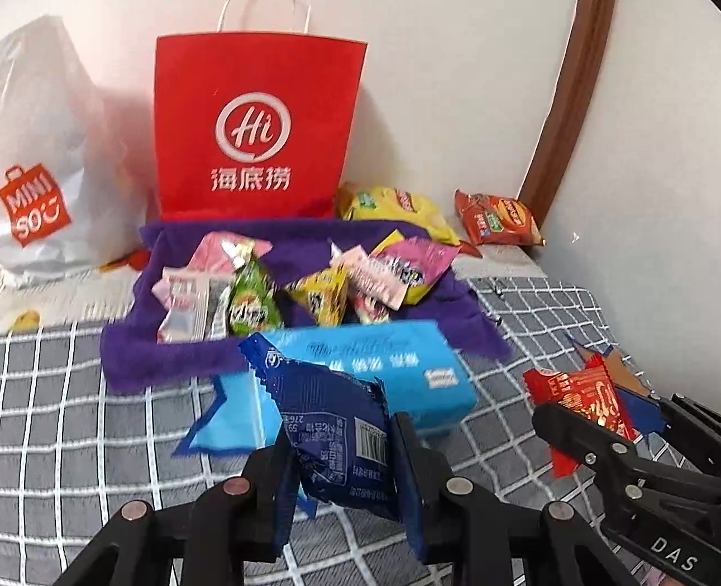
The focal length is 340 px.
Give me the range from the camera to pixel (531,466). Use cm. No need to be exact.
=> Pixel (531,466) sits about 25 centimetres away.
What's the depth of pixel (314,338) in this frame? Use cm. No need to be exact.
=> Approximately 24 centimetres.
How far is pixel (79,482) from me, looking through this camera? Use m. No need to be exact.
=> Its depth is about 0.16 metres.
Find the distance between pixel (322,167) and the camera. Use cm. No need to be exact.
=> About 40 centimetres from the camera.
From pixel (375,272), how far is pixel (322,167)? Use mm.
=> approx 162 millimetres
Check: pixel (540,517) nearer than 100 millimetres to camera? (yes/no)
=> yes
